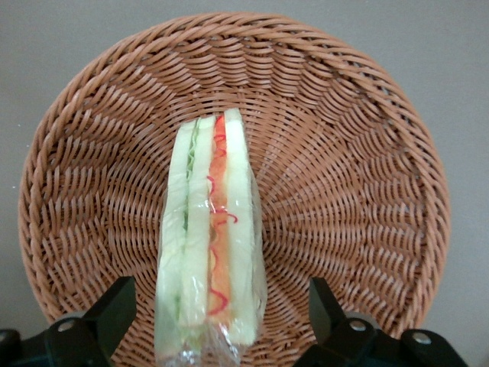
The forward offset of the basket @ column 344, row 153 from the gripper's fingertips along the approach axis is 8 cm.
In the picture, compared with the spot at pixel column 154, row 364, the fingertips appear higher.
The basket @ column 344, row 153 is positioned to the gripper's right.
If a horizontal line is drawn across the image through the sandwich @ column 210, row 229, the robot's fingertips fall below it.
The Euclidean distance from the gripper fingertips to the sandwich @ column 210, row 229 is 3 cm.
